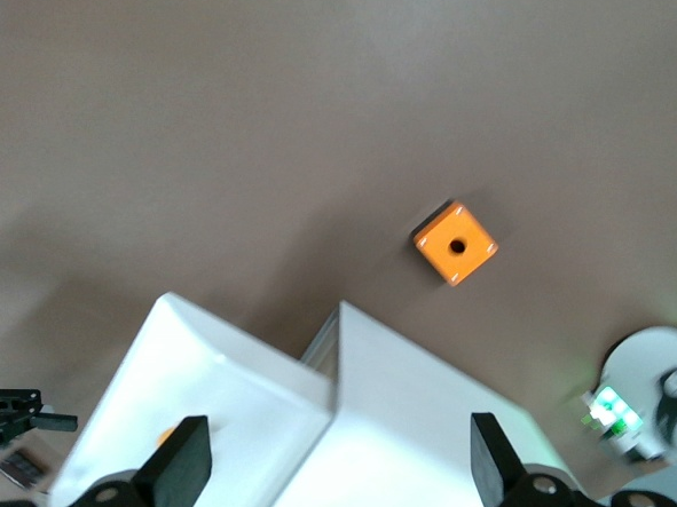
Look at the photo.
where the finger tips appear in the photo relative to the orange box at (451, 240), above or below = below
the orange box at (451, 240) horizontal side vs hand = right
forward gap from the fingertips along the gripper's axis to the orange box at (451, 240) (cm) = 39.9
